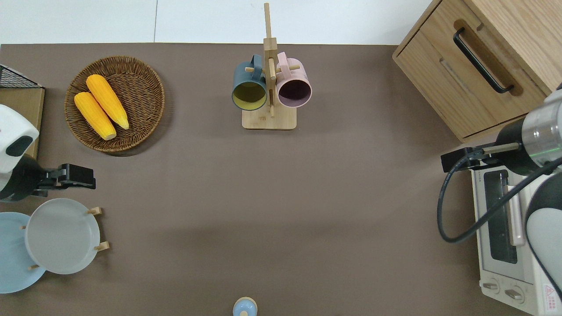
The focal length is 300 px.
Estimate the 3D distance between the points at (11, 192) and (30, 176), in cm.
3.0
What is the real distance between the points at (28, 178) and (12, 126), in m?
0.084
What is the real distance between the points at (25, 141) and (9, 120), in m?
0.031
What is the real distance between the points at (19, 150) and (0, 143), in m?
0.022
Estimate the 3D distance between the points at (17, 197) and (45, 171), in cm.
4.9
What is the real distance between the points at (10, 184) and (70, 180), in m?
0.073
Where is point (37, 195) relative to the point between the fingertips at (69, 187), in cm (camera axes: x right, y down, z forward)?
-4.0, 1.3, -2.3
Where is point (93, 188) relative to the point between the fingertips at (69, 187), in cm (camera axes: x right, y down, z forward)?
4.8, 0.0, -0.5
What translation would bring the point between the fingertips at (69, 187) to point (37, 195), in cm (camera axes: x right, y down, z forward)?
-4.0, 1.2, -2.5
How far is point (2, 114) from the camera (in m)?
0.392
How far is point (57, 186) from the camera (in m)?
0.492
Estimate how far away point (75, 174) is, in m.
0.483
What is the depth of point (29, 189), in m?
0.440
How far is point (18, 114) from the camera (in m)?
0.400
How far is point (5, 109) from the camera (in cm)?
39.6
